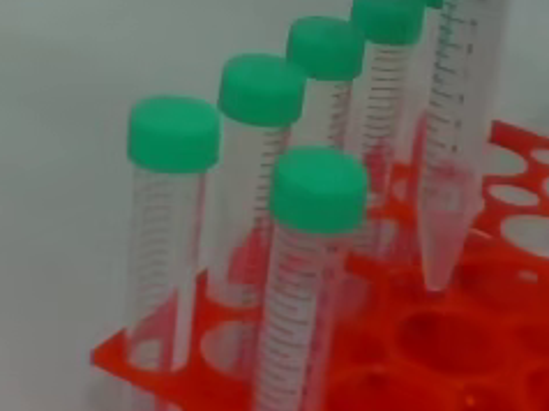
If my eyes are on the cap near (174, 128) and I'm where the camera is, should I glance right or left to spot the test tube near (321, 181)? right
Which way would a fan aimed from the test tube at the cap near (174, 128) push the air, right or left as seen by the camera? left
